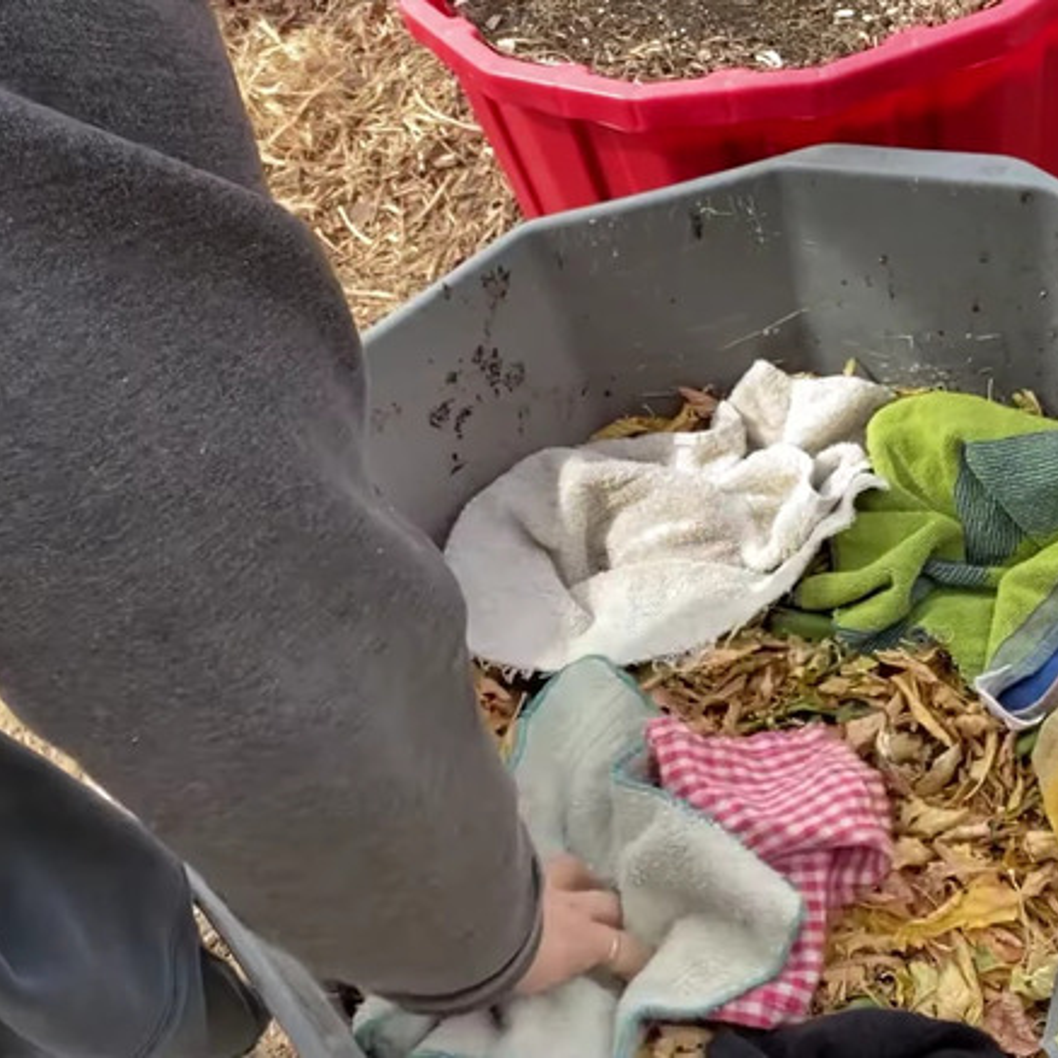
How far away from the viewer does the white towel located at [663, 525] sit? (Unit: feet)
5.3
distance camera the dry brown leaf located at [962, 914]
(Unit: feet)
4.8
how far apart the white towel located at [663, 525] and the pink gingham cloth located at [786, 834]
(Unit: feet)
0.9
